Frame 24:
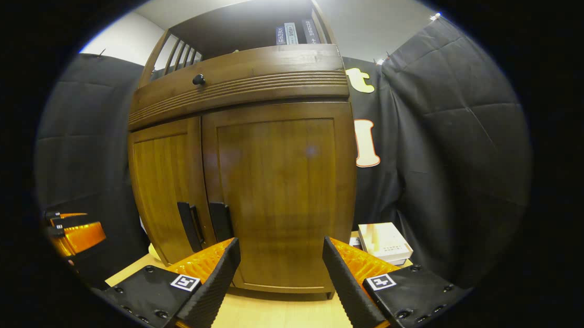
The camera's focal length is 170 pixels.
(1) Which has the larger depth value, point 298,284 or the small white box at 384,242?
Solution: small white box at 384,242
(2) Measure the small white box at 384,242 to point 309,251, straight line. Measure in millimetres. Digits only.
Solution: 384
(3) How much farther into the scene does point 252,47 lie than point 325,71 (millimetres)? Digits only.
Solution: 376
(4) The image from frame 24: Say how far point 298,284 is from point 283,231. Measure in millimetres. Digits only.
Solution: 204
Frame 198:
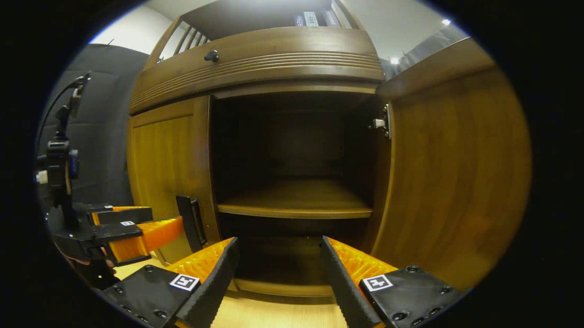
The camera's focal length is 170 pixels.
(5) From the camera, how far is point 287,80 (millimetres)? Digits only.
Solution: 226
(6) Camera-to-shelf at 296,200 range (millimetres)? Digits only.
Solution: 306
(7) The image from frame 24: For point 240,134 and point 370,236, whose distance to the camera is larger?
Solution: point 370,236
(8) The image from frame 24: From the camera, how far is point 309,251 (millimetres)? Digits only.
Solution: 302
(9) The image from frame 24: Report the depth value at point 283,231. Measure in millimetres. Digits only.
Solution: 299
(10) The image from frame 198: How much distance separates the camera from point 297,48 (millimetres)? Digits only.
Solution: 211
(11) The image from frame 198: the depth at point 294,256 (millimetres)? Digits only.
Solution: 479
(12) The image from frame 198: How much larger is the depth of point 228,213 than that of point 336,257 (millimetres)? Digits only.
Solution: 210
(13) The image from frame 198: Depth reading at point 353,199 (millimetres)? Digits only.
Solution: 299
